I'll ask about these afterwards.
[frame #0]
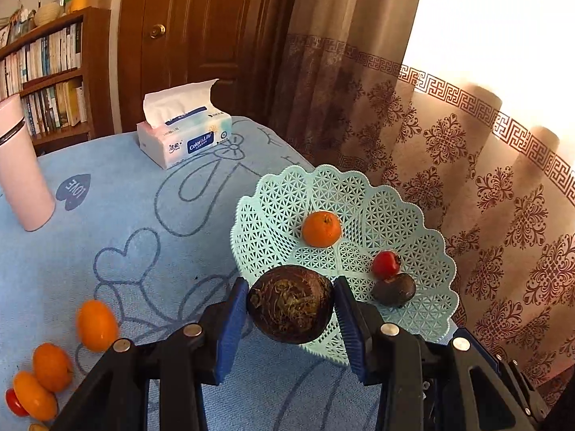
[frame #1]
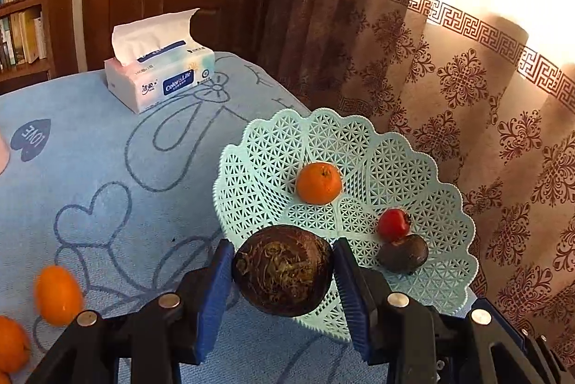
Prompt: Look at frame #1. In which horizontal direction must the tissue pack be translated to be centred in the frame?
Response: Right

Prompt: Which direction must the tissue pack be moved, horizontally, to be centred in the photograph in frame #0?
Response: Right

